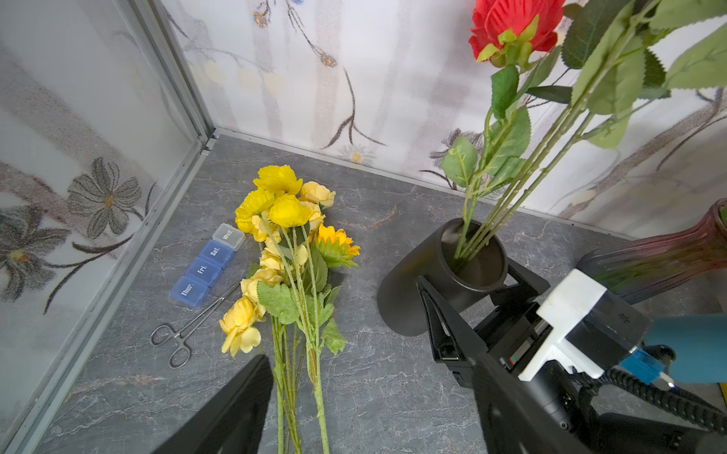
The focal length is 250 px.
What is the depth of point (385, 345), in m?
0.379
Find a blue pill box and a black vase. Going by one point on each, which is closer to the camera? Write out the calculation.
Blue pill box: pixel (190, 290), depth ≈ 34.4 cm
Black vase: pixel (468, 286), depth ≈ 21.7 cm
Comparison: 21.7 < 34.4
Answer: black vase
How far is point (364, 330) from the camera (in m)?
0.383
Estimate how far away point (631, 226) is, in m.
0.583
